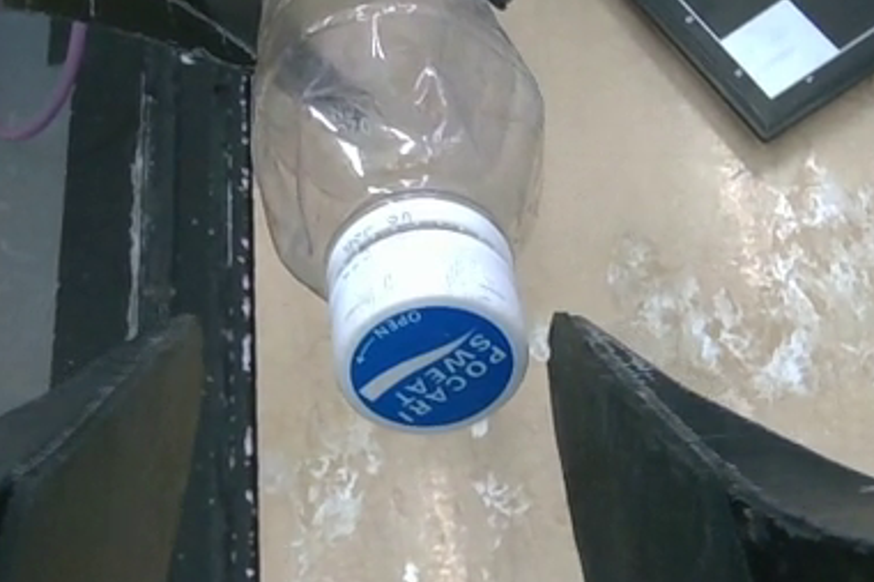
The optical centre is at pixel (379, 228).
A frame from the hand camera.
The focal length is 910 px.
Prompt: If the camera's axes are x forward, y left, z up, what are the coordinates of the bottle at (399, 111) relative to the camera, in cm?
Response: (15.9, -0.3, 2.0)

